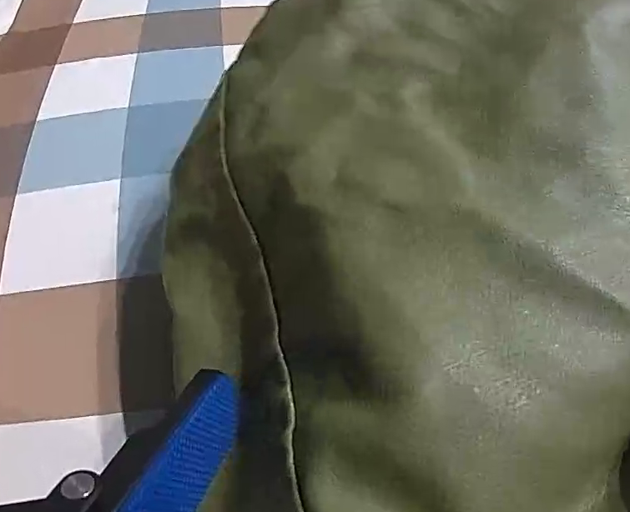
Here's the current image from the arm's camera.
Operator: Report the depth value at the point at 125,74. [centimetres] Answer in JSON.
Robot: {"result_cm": 31.5}
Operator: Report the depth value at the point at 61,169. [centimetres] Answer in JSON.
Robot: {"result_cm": 26.2}
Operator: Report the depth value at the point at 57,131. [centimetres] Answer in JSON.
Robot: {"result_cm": 27.9}
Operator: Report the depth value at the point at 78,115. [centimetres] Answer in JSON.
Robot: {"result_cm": 28.8}
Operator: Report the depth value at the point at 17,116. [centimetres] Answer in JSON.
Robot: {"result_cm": 28.4}
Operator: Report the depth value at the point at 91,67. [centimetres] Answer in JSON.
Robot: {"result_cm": 31.8}
